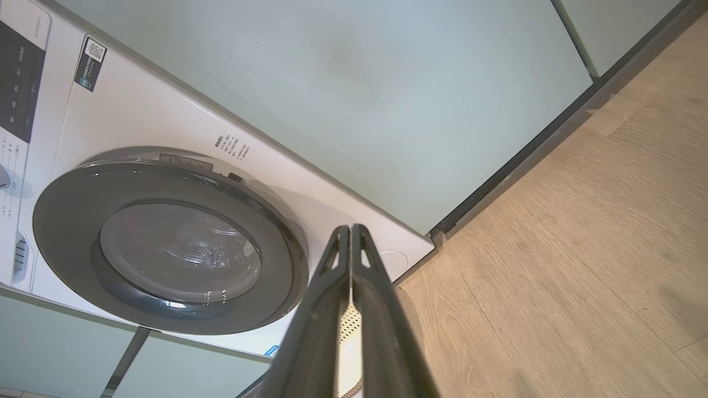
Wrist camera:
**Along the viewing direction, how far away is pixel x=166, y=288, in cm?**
59.4 centimeters.

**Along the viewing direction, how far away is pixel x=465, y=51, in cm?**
39.5 centimeters.

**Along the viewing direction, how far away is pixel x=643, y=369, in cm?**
30.7 centimeters.

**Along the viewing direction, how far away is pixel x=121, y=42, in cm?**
32.2 centimeters.

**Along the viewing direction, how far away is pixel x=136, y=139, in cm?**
38.9 centimeters.

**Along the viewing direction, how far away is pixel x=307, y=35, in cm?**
35.2 centimeters.

